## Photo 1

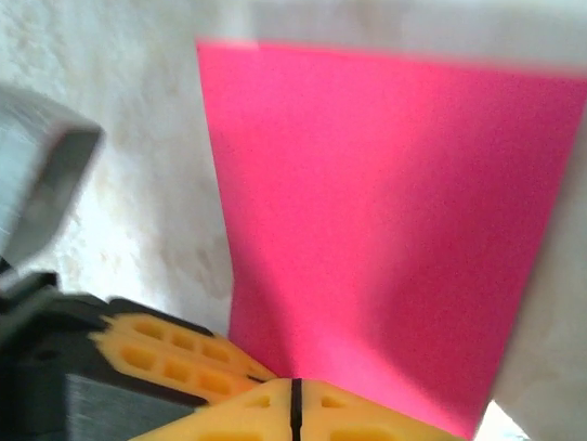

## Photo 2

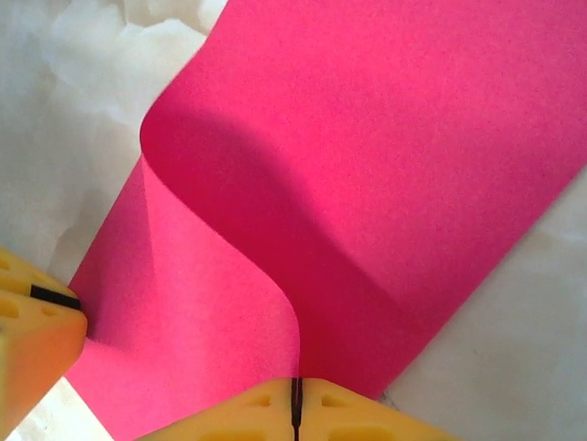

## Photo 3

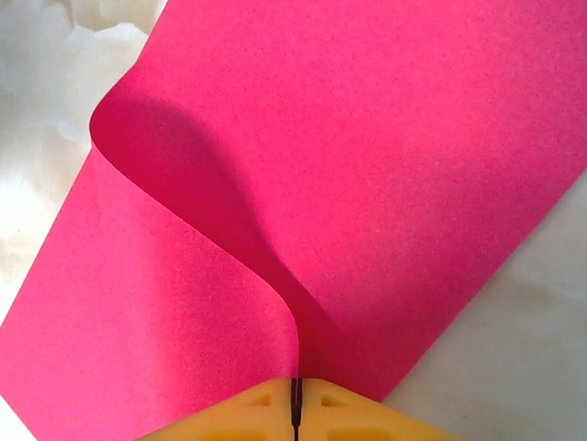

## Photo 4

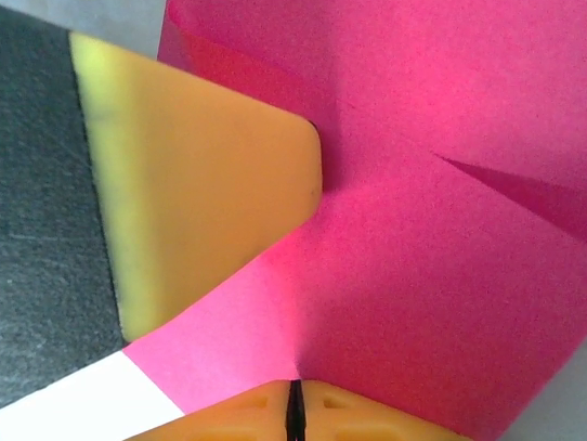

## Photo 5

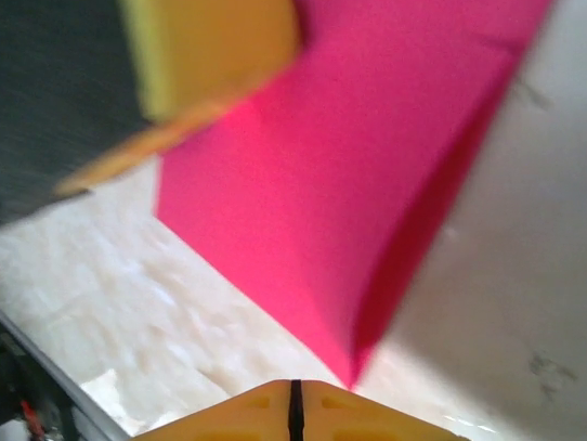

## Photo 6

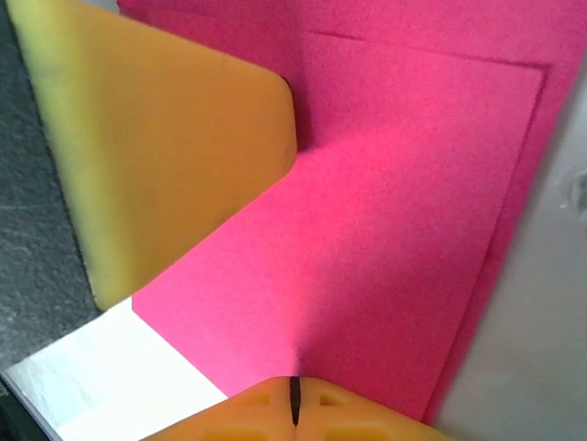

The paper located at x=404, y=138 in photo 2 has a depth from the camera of 9.8 centimetres.
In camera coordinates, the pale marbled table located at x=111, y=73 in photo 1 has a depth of 22.9 centimetres.
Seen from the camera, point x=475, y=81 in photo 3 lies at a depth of 7.9 centimetres.
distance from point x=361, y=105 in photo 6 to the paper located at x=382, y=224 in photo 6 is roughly 1.9 centimetres
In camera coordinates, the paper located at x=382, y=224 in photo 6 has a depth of 6.9 centimetres.
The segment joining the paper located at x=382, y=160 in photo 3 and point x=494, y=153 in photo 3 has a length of 2.0 centimetres.
